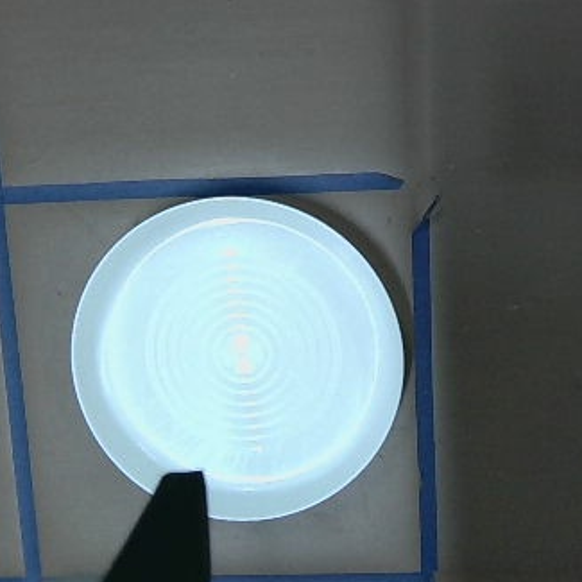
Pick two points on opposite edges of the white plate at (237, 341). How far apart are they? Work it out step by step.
Real size ≈ 18.3 cm
Opposite edges: (85, 293), (393, 420)
Size in the image = sqrt((393 - 85)^2 + (420 - 293)^2) = 333 px
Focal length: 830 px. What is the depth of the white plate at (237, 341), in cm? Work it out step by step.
Distance = focal length * real size / size in the image = 830 * 18.3 / 333 = 45.6 cm
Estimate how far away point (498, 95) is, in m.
0.44
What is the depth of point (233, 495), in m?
0.47
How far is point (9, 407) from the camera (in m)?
0.48
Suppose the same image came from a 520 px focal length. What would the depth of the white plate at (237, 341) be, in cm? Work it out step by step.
Distance = focal length * real size / size in the image = 520 * 18.3 / 333 = 28.6 cm
